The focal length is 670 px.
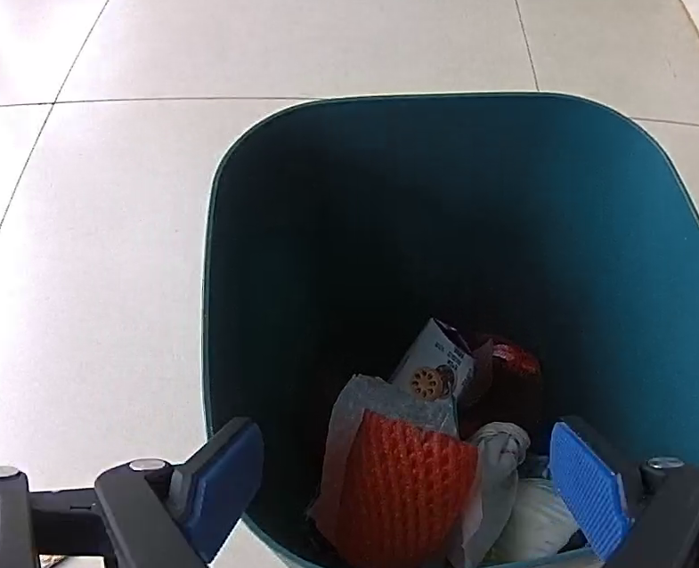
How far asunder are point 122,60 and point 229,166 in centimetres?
60.7

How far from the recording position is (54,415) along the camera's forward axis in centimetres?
53.5

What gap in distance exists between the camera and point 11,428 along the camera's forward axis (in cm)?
52.7

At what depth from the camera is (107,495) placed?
9.2cm

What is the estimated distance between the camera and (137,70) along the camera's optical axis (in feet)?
2.585

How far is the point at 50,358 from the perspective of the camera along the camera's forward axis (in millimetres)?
565

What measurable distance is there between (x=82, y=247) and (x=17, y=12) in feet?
1.720

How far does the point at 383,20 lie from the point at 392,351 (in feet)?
1.749

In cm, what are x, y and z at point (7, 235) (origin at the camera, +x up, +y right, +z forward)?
(5.0, -36.6, 64.4)

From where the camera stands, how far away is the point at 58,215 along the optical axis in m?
0.657

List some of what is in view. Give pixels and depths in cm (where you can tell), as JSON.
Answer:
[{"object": "small printed carton", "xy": [435, 368], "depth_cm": 45.5}, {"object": "crumpled grey-white bag", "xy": [498, 462], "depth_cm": 39.1}, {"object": "dark red wrapper", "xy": [517, 363], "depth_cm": 49.2}, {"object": "orange foam net", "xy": [404, 479]}]

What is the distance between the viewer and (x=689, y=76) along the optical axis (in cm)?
79.7

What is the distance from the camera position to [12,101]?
2.509 feet

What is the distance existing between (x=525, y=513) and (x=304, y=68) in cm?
59.3

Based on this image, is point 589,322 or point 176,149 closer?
point 589,322

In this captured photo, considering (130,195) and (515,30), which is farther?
(515,30)

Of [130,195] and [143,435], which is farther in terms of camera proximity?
[130,195]

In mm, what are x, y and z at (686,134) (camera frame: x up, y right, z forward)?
(184, 412, 730)
